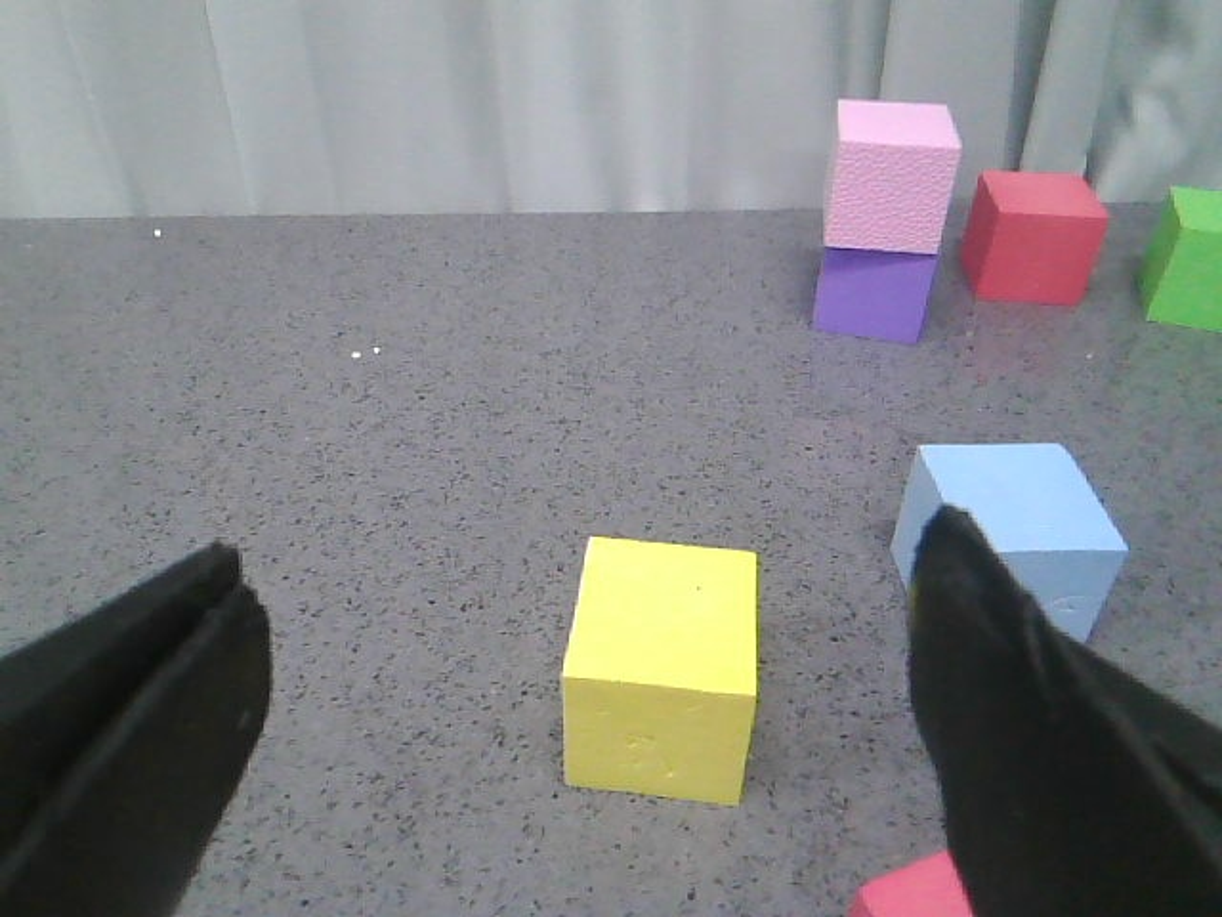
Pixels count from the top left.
Does the yellow cube located at (663, 661) stretch wider than 0.03 metres? Reply YES or NO. YES
